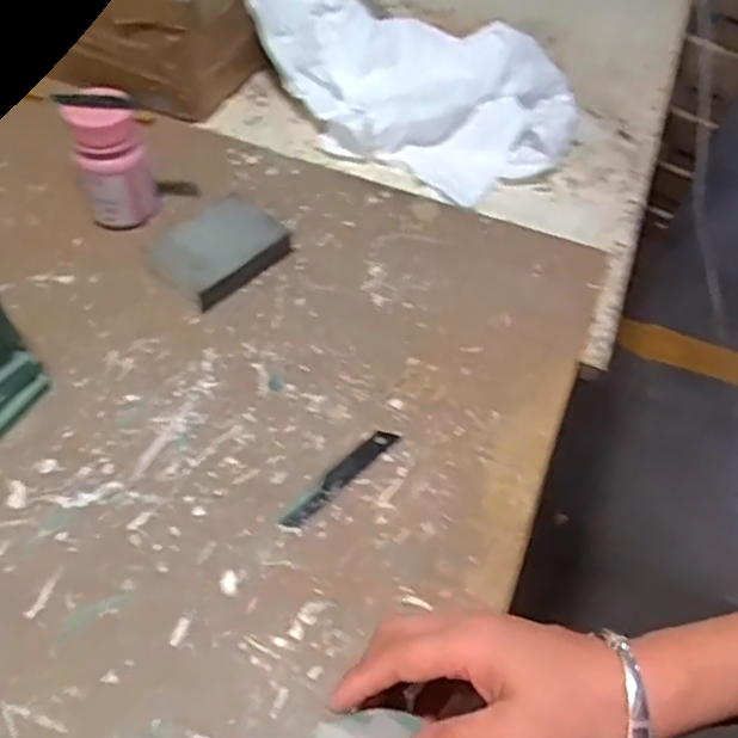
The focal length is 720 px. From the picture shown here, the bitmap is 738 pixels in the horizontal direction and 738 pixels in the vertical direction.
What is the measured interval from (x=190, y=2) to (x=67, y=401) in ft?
1.274

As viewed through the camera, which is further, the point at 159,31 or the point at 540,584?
the point at 540,584

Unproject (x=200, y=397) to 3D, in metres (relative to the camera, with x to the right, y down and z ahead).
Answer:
(-0.119, 0.020, 0.507)

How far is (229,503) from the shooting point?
1.501 feet

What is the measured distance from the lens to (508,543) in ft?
1.473

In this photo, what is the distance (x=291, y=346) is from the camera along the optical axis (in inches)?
21.33

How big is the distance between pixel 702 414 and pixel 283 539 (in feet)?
4.827

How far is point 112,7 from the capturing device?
0.661 m

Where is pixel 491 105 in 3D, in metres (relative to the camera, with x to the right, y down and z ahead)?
(0.125, -0.269, 0.736)

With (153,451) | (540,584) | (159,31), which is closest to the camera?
(153,451)

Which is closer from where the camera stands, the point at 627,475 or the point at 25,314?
the point at 25,314

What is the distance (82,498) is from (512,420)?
0.291 meters

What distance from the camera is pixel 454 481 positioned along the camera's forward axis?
1.558 feet

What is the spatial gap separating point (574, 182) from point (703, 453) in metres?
1.073

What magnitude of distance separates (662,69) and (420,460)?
1.999 ft

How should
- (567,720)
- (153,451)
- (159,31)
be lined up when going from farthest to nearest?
(159,31), (153,451), (567,720)

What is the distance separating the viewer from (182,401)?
1.653 ft

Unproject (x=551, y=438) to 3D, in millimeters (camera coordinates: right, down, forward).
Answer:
(127, 49, 503)

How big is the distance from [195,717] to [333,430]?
0.641 feet

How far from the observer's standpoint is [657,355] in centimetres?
175.3

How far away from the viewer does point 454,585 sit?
0.432 m

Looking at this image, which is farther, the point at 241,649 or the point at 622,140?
the point at 622,140

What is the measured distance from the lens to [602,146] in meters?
0.781
